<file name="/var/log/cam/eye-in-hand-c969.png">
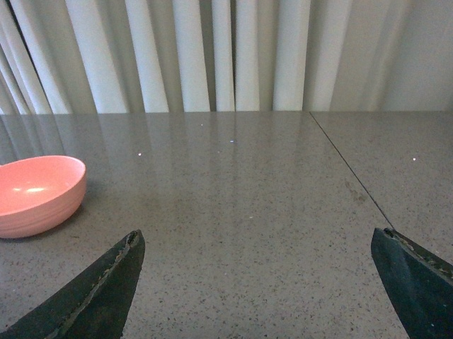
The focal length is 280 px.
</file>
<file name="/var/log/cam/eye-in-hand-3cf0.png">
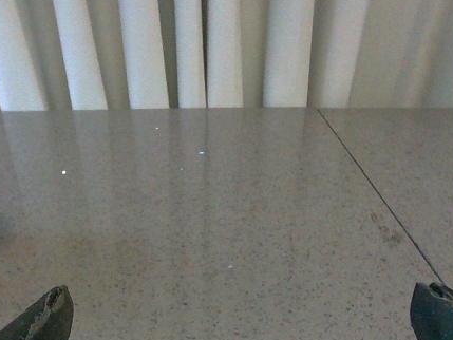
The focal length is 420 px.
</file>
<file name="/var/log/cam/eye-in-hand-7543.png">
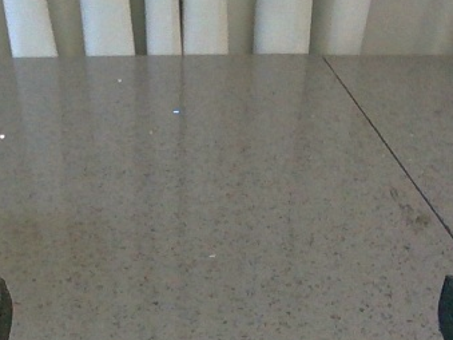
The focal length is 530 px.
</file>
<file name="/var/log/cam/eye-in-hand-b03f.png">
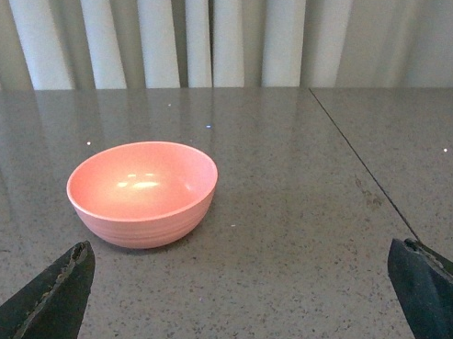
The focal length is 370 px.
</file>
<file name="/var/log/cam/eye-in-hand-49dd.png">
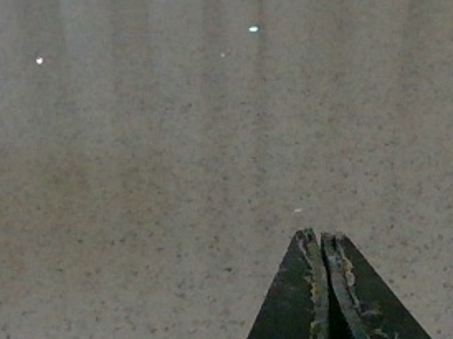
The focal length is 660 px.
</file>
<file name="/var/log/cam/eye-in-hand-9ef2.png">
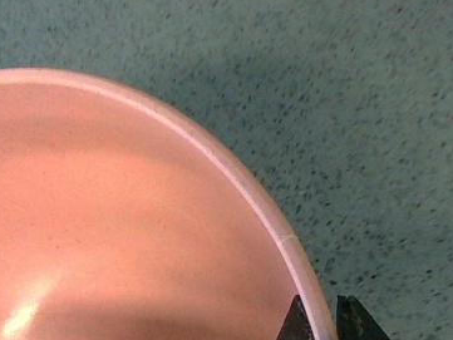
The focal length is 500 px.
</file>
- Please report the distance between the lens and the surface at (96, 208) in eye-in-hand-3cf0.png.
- about 431 millimetres
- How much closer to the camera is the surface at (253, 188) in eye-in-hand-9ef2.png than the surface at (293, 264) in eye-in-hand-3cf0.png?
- 274 millimetres
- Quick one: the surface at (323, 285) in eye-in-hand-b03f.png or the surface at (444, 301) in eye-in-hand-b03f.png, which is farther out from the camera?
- the surface at (323, 285) in eye-in-hand-b03f.png
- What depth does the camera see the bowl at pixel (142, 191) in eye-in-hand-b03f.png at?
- about 385 millimetres
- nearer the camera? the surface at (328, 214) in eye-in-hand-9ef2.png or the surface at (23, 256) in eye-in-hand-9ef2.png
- the surface at (23, 256) in eye-in-hand-9ef2.png
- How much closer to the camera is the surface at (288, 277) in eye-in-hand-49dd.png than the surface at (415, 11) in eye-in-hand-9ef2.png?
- 141 millimetres
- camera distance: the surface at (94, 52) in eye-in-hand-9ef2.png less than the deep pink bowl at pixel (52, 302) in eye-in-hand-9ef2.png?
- nope
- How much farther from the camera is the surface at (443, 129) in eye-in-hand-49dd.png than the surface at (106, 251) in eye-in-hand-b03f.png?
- 100 millimetres
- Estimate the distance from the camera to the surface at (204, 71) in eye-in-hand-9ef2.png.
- about 259 millimetres
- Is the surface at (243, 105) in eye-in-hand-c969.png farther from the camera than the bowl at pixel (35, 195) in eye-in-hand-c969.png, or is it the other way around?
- the surface at (243, 105) in eye-in-hand-c969.png
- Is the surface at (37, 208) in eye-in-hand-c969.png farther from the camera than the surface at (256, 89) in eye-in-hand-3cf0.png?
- nope
